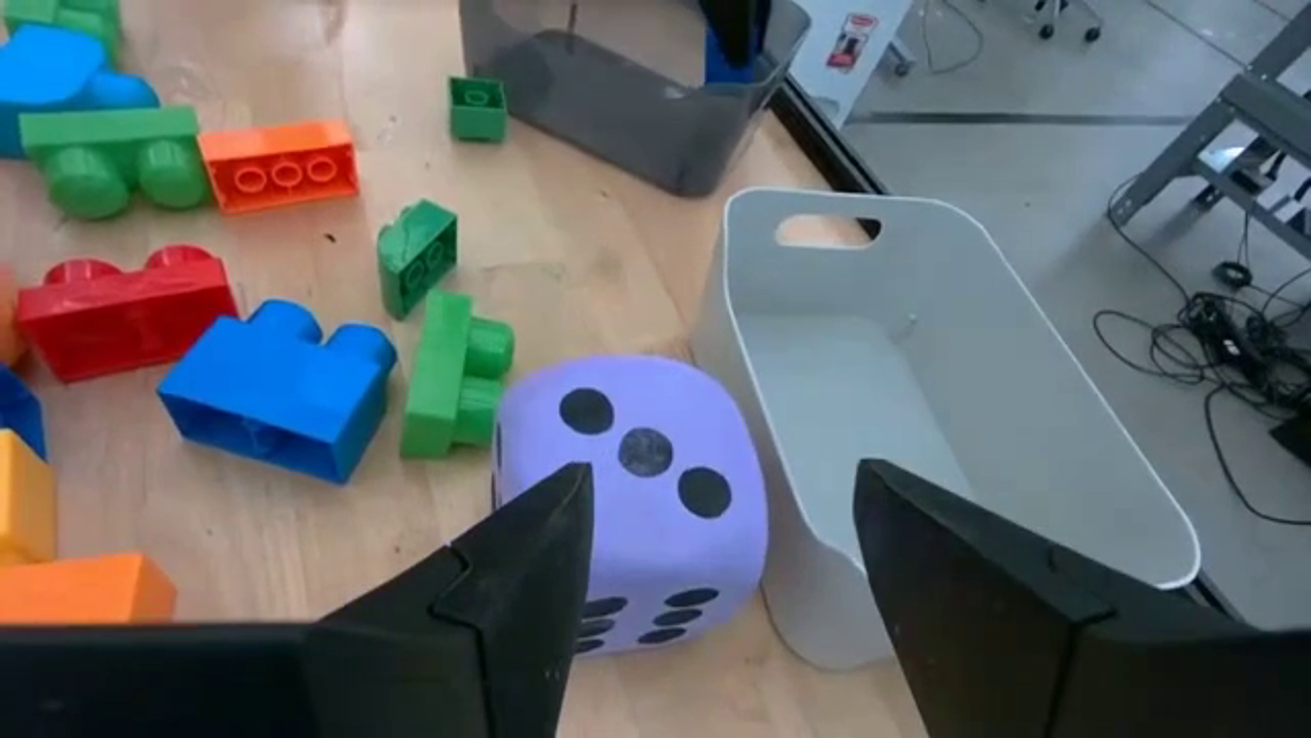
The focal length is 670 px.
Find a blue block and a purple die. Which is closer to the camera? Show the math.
Blue block: pixel (275, 398), depth: about 23.5 cm
Purple die: pixel (629, 413), depth: about 21.2 cm
Compare the depths: 21.2 < 23.5
Closer: purple die
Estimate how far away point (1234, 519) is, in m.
1.543
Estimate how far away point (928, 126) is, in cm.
243.9
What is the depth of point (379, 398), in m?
0.263
